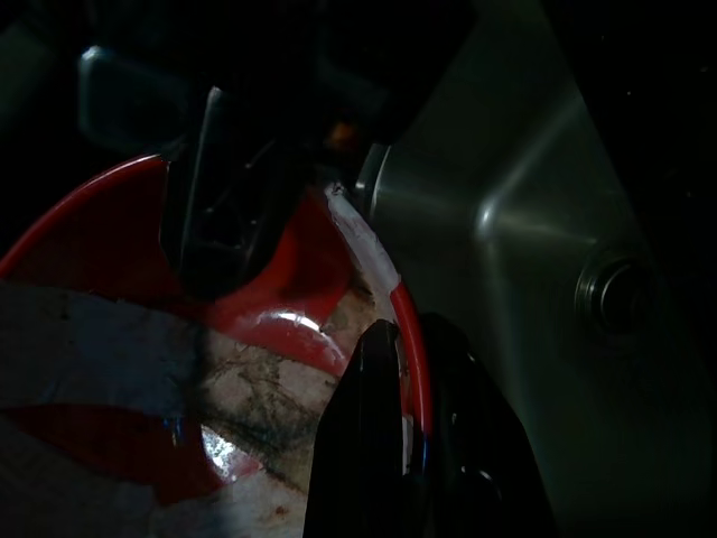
### how far between the spot at pixel (x=158, y=424) and the spot at pixel (x=199, y=350)
Report lengths in centimetres.
2.6

### What's the range from the camera to the spot at pixel (x=486, y=214)? Report lengths in centimetres.
62.0

### Can you tell how far the spot at pixel (x=255, y=231) is from the camera? Report lengths in centimetres.
8.3

